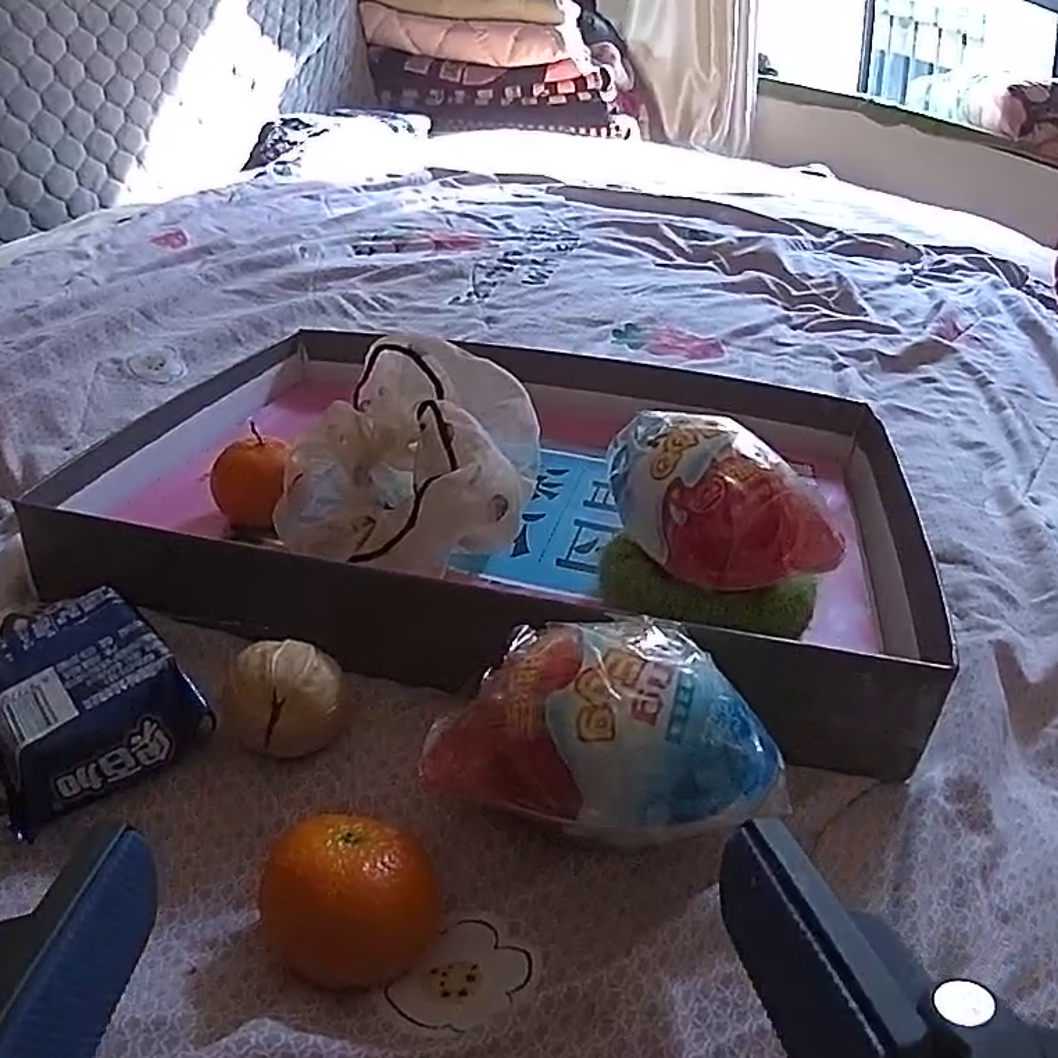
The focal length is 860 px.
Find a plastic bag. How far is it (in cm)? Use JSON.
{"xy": [618, 735], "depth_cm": 16.9}
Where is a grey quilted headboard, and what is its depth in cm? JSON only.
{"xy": [102, 52], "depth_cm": 91.3}
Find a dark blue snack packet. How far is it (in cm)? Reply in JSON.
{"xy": [86, 704], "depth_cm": 20.4}
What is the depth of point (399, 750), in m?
0.223
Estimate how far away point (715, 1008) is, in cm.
16.0
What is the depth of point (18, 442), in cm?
37.5
